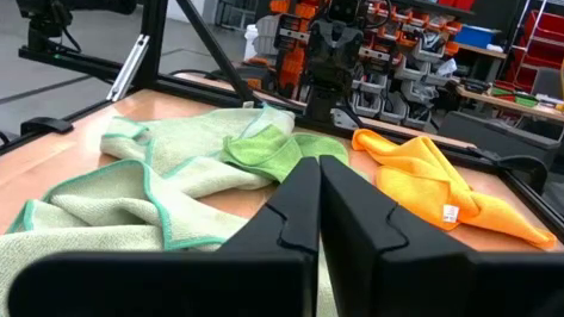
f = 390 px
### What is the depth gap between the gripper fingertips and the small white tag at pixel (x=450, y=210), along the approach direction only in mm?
312 millimeters.

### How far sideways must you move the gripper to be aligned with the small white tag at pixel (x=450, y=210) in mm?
Right: 206 millimeters.

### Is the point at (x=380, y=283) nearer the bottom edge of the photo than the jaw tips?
Yes.

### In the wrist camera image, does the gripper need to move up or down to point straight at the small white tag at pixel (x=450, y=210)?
Down.

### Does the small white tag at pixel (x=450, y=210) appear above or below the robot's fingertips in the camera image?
Below.

